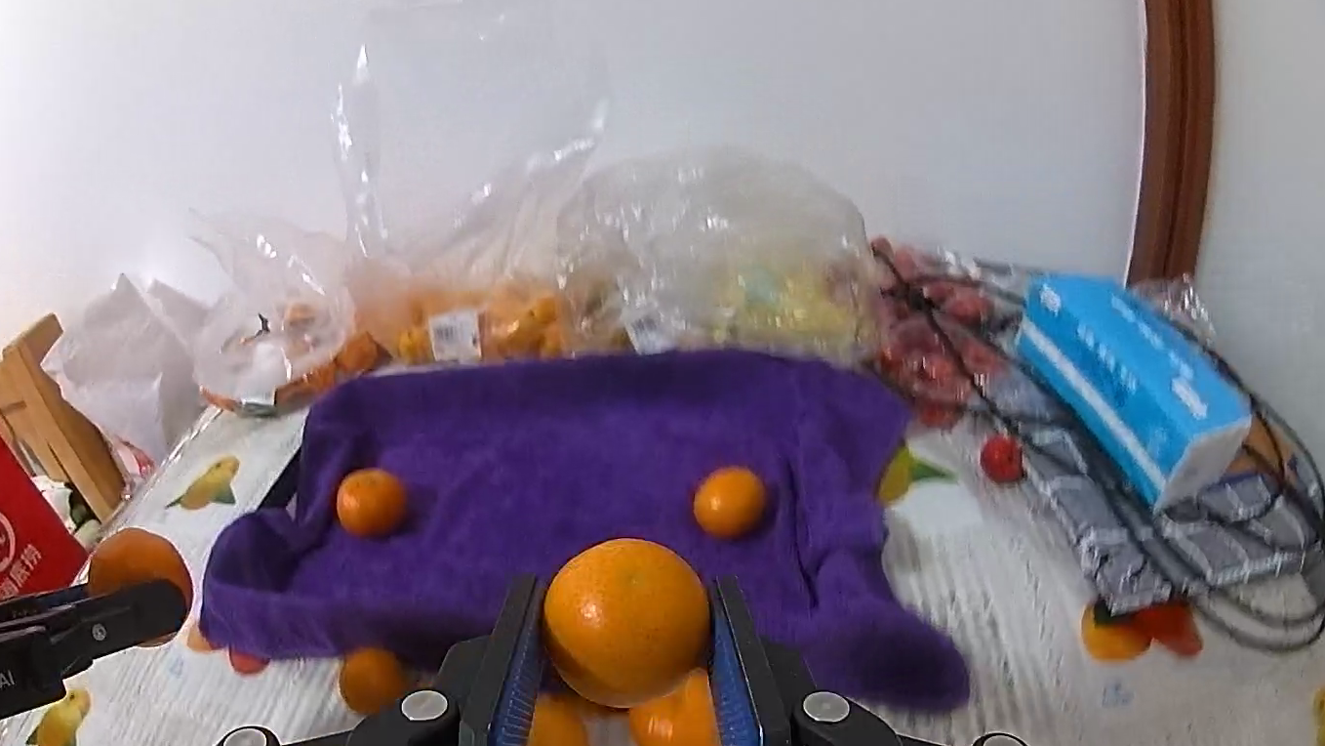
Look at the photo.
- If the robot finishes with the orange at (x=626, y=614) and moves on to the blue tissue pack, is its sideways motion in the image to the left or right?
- Right
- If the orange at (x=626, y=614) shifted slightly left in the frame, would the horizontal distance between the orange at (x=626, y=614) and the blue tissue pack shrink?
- No
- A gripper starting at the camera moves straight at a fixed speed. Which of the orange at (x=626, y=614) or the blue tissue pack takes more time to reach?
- The blue tissue pack
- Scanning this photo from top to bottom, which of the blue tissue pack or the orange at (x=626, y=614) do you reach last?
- The orange
